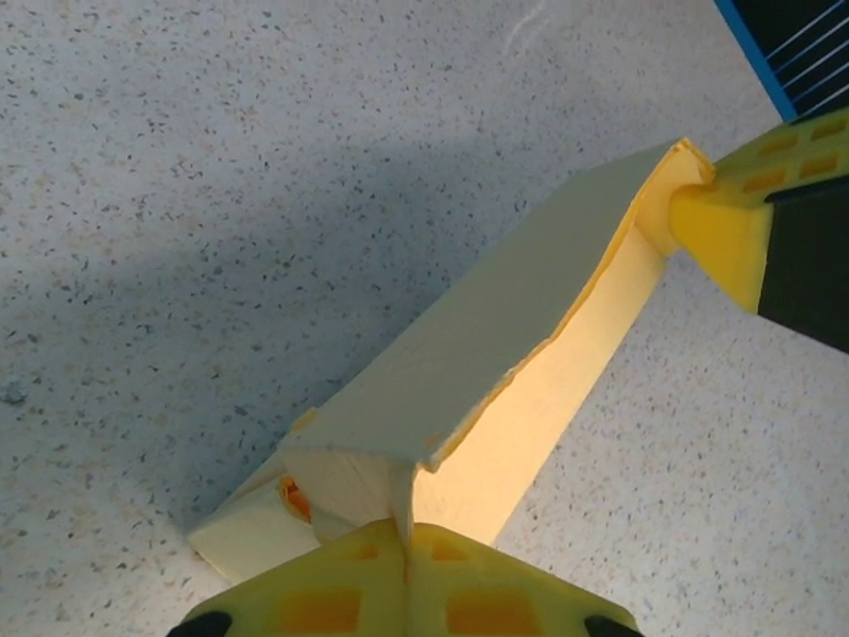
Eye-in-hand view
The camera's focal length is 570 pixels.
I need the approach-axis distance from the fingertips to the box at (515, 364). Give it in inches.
About 0.8 in, forward only.
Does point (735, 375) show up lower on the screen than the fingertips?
No.
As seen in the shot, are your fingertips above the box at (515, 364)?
No.
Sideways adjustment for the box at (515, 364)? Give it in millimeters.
About 19 mm right.
